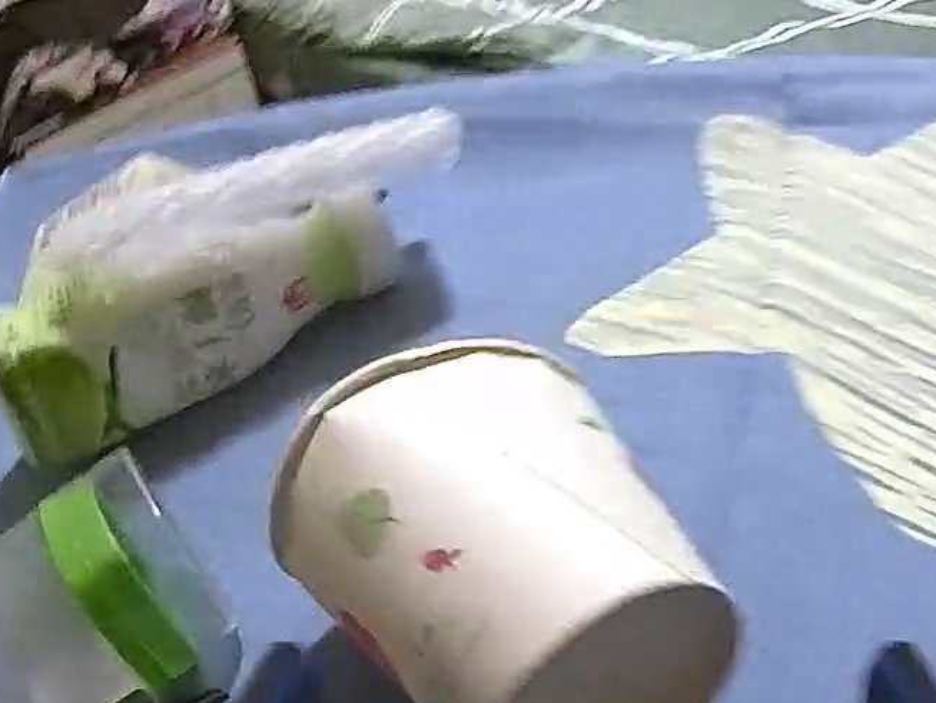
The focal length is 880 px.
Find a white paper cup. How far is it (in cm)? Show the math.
Position in the image: (458, 500)
Edge pixels: (392, 673), (623, 449)
Apparent span = sqrt((623 - 392)^2 + (673 - 449)^2) = 322 px
Physical span: about 6.2 cm
Distance from the camera = focal length * physical span / apparent span = 880 * 6.2 / 322 = 16.9 cm
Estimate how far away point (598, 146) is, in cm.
37.1
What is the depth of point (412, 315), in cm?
30.7
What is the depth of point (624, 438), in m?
0.243
